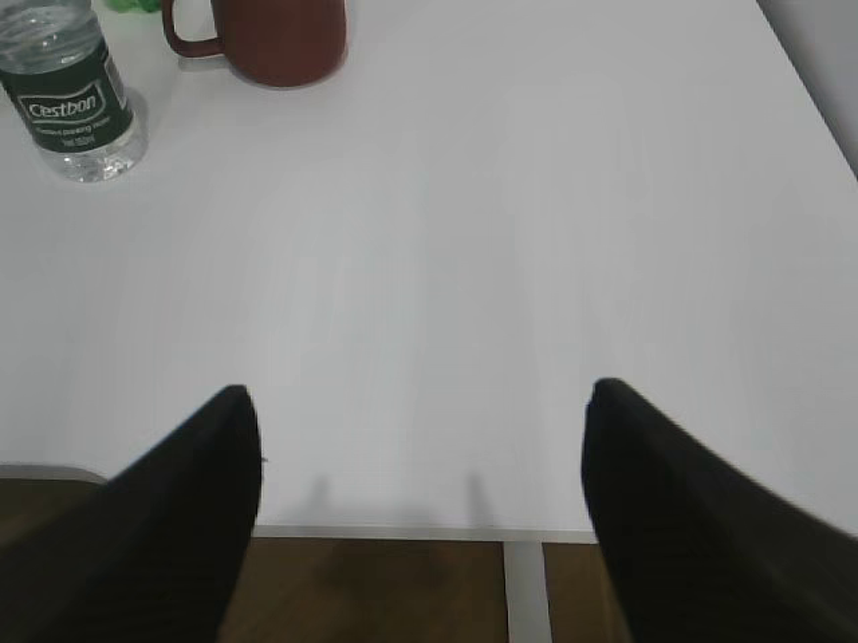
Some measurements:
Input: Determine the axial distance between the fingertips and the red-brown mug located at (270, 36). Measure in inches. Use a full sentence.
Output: Moving straight along its axis, the tool tip reaches the level of the red-brown mug located at (270, 36) after 13.4 in.
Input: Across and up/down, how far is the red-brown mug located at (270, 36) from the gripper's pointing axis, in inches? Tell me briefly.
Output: Move 3.5 in left and 2.0 in up.
